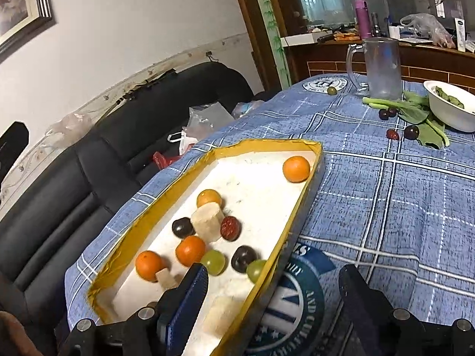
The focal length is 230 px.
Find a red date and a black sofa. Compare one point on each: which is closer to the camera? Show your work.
Red date: at (231, 228), depth ≈ 24.7 cm
Black sofa: at (87, 171), depth ≈ 73.6 cm
Depths: 24.7 < 73.6
Closer: red date
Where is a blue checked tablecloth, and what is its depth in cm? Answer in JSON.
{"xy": [446, 247], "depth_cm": 17.7}
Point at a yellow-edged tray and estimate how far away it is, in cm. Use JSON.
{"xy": [299, 209], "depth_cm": 21.2}
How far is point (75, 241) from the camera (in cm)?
70.1
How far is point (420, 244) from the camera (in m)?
0.189
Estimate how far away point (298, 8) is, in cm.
103.9
